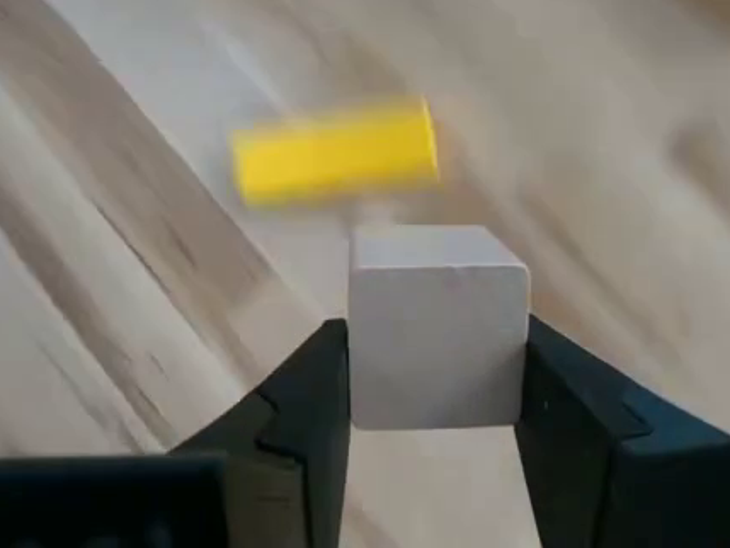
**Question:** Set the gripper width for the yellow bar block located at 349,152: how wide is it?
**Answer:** 2.9 centimeters

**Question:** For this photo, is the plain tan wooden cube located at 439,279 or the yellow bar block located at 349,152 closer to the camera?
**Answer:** the plain tan wooden cube

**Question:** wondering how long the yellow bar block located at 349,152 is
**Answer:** 7.6 centimeters

